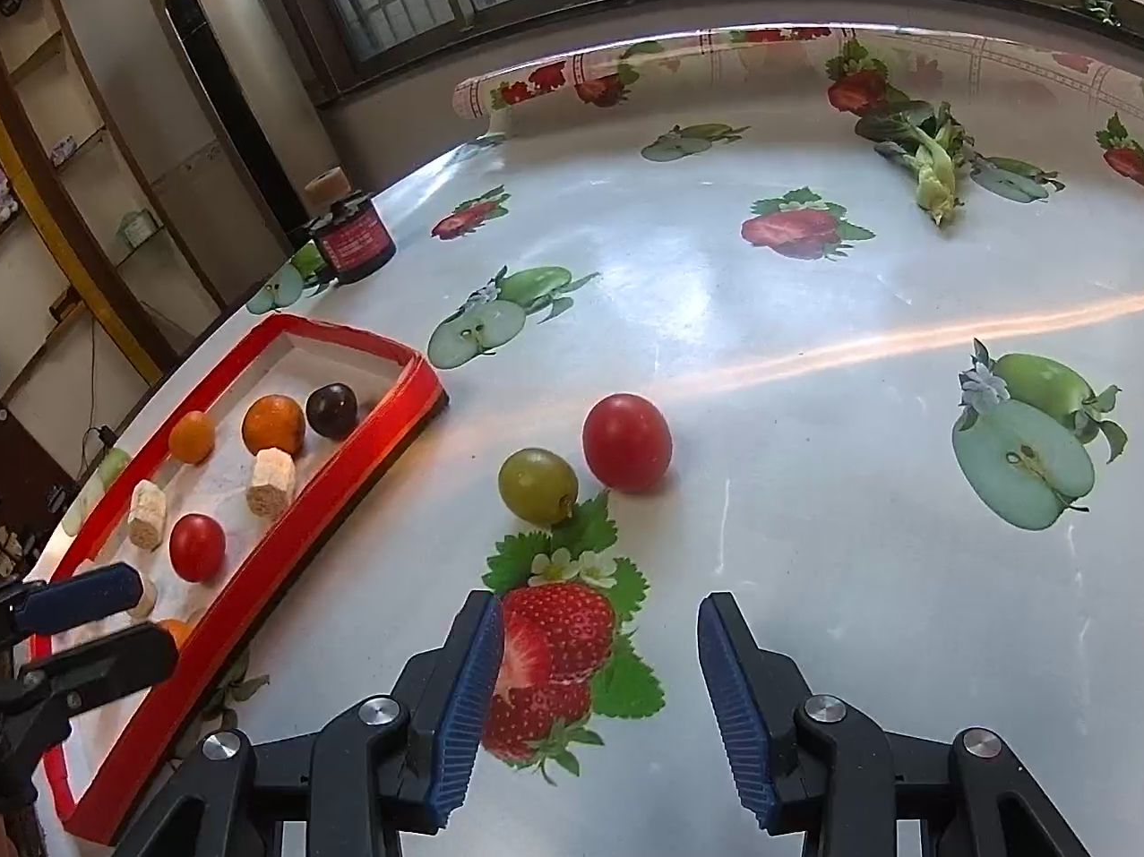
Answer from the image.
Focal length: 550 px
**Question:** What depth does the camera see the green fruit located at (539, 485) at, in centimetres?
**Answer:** 18 centimetres

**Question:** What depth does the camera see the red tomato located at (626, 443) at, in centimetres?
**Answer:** 18 centimetres

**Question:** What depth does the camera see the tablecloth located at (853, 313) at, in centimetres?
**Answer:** 22 centimetres

